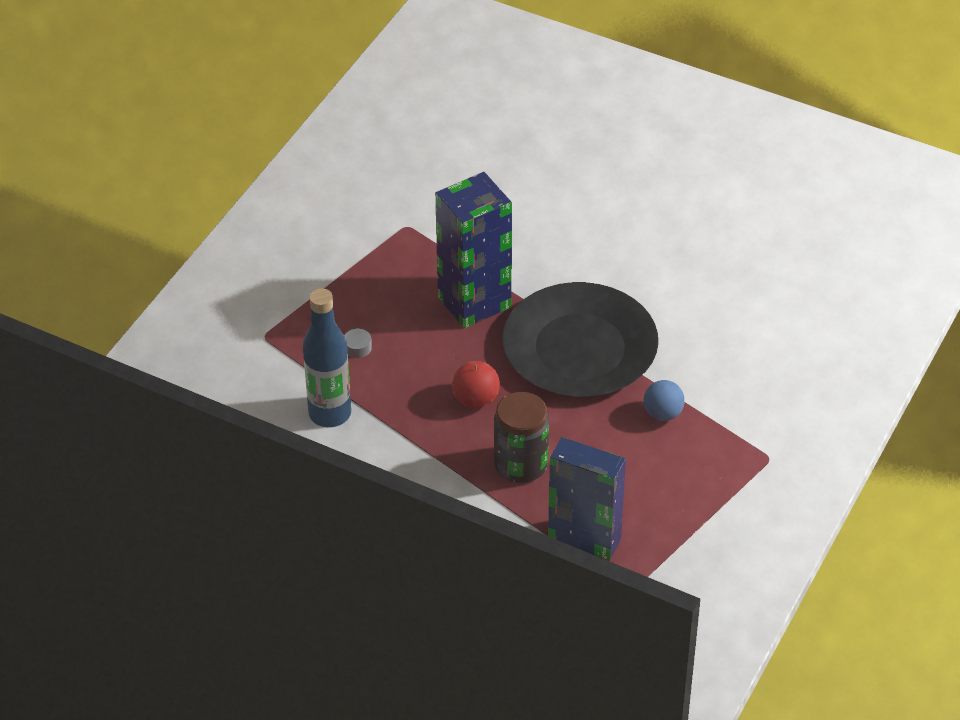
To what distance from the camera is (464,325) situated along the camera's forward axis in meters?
3.502

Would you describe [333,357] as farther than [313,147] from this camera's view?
No

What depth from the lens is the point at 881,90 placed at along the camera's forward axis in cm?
496.1

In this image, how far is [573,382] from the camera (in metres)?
3.427

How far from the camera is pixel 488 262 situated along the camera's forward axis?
3.437 metres

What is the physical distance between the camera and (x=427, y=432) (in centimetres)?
337.6

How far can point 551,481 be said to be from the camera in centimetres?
315.9

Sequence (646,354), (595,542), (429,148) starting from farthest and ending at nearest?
(429,148)
(646,354)
(595,542)

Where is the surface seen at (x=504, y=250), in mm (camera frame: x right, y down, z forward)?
(34, -154, 3439)

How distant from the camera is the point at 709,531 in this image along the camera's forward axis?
3.260 meters

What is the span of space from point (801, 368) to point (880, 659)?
0.767 m

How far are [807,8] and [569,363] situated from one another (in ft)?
6.305

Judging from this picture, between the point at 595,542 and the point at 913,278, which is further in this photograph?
the point at 913,278

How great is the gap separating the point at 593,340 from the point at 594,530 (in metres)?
0.386

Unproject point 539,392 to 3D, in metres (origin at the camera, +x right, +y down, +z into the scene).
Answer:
(0.083, 0.046, 3.425)

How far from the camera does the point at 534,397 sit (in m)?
3.268

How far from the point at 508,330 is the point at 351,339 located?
0.734 ft
